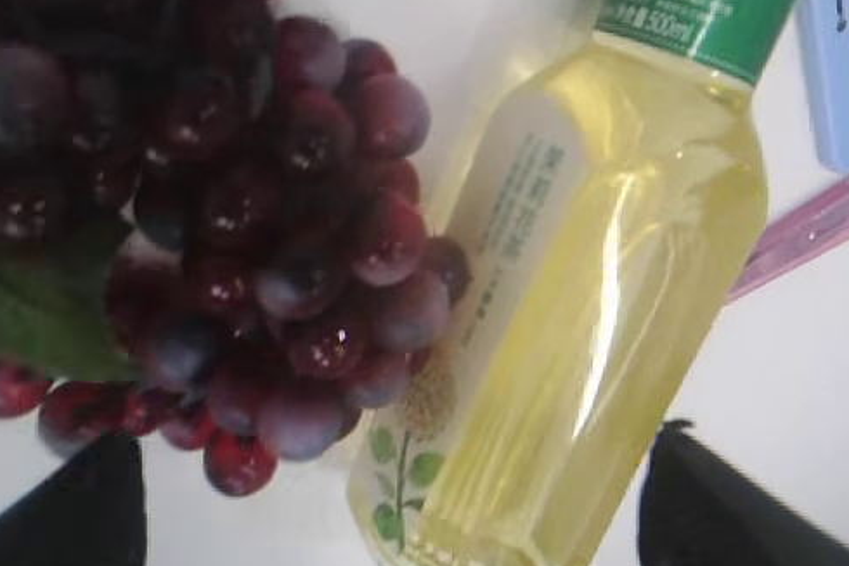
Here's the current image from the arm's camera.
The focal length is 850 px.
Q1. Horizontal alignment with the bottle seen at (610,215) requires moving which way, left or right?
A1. right

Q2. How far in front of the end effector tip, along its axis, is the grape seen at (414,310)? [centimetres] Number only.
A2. 6.6

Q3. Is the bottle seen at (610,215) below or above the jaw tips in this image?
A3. above

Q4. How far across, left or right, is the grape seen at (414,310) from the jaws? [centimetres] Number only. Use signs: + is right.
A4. 0.5

